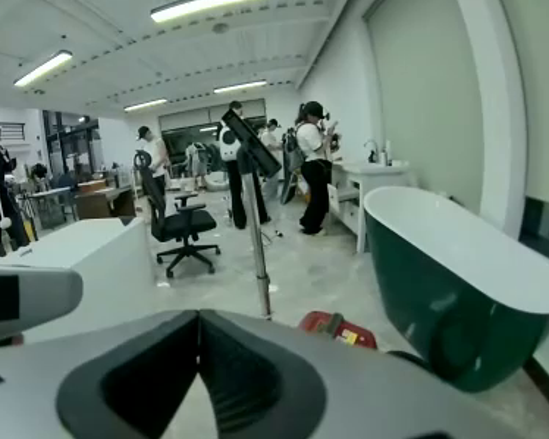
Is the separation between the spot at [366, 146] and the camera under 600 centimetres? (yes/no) Yes.
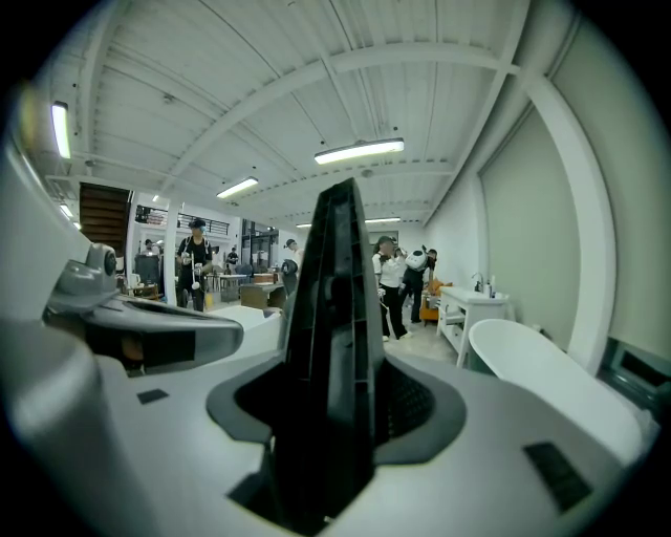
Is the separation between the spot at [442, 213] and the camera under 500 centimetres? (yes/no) Yes.
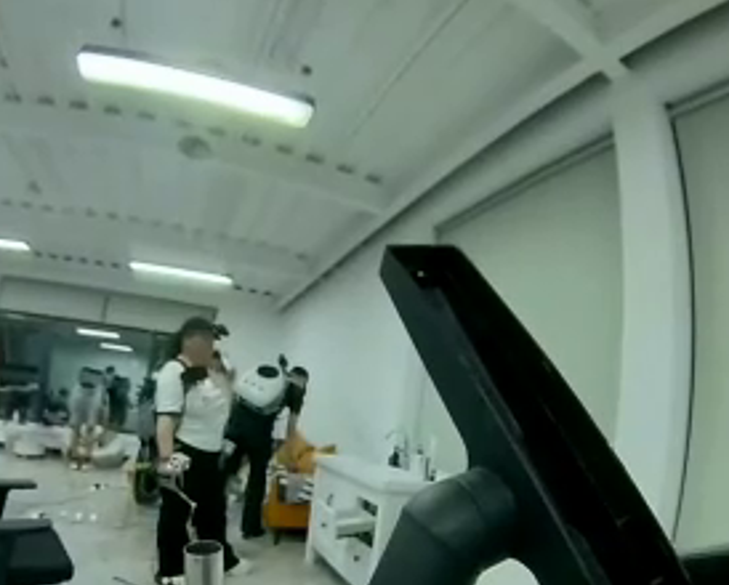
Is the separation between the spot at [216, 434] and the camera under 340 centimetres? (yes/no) Yes.
